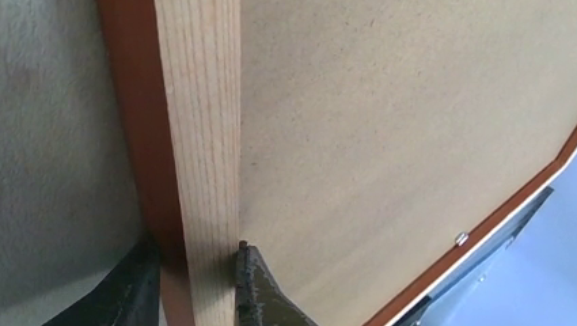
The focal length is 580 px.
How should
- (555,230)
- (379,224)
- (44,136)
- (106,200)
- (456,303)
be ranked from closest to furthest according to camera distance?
1. (44,136)
2. (106,200)
3. (379,224)
4. (555,230)
5. (456,303)

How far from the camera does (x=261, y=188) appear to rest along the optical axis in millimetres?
150

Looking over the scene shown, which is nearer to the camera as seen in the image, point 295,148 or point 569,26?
point 295,148

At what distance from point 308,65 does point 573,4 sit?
0.523 feet

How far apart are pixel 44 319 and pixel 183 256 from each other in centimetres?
3.8

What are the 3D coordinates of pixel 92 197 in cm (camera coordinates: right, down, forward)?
(-4.0, 0.7, 11.5)

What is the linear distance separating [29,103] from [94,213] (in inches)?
1.42

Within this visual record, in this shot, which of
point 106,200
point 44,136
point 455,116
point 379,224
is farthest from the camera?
point 379,224

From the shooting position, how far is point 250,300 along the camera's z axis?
0.336ft

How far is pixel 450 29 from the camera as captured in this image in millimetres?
172

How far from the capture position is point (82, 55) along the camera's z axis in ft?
0.30

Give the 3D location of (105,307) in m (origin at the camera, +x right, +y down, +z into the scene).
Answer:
(-0.031, 0.024, 0.095)

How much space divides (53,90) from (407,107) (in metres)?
0.12

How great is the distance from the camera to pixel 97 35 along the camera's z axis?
0.09 metres

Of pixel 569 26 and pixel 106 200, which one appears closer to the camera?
pixel 106 200

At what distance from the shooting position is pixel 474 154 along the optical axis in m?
0.28

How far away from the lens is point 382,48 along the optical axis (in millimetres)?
149

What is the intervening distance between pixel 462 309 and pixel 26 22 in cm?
78.0

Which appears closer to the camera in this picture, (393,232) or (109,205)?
(109,205)

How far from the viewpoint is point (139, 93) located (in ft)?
0.32

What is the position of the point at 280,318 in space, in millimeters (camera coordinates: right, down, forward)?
(-2, 25, 95)

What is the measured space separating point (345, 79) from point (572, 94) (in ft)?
0.83

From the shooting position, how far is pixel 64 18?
8.3 centimetres
